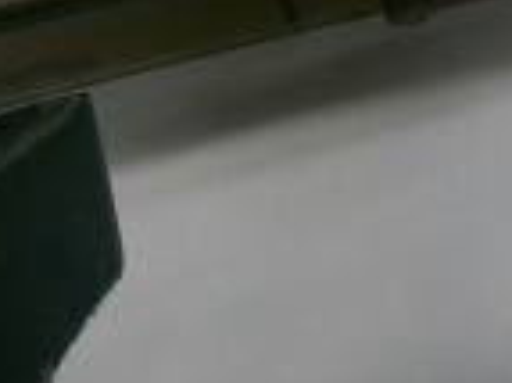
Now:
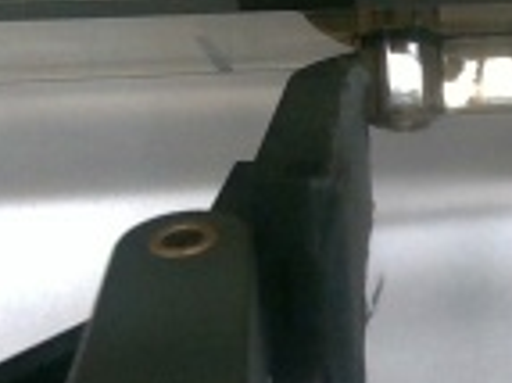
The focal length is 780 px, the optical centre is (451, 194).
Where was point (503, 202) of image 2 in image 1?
out of view
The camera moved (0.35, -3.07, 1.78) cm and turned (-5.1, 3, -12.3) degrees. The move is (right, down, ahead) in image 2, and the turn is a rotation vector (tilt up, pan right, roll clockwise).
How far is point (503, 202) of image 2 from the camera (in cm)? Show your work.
Match in image 1: out of view, so can't triangulate
Depth: about 14.8 cm
